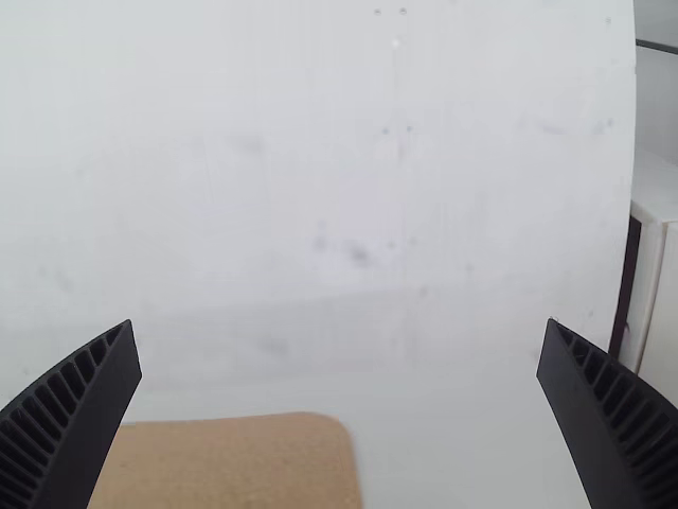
**camera to pixel (x=369, y=392) distance pls
(in mm)**
484 mm

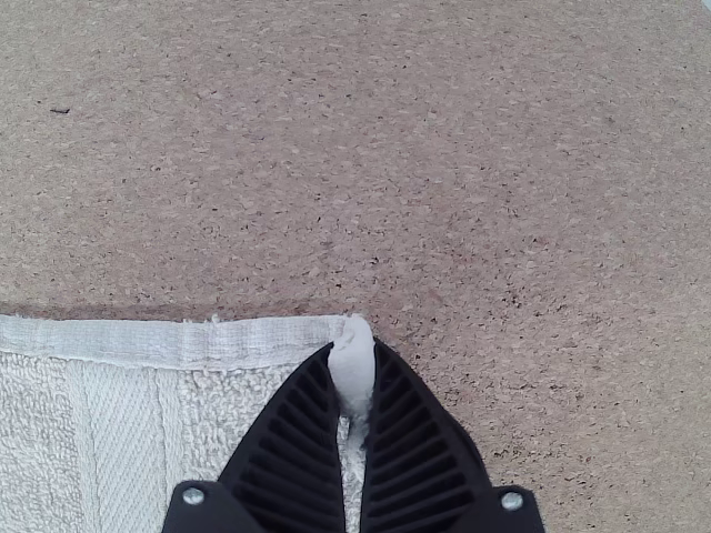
**camera to pixel (x=564, y=278) distance pls
(in mm)**
127 mm

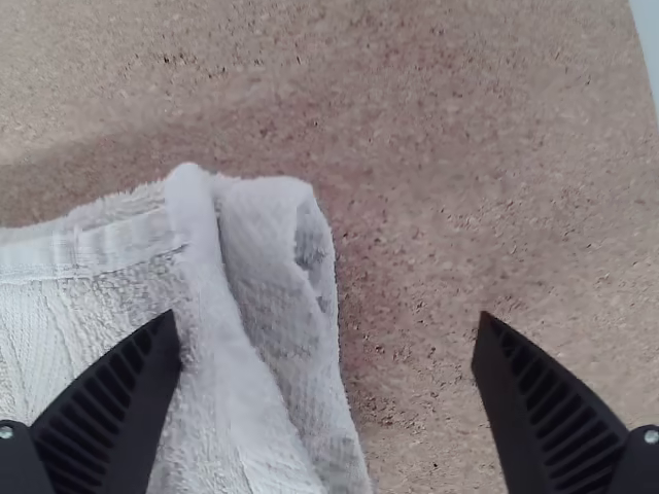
**camera to pixel (x=525, y=150) distance pls
(in mm)**
129 mm

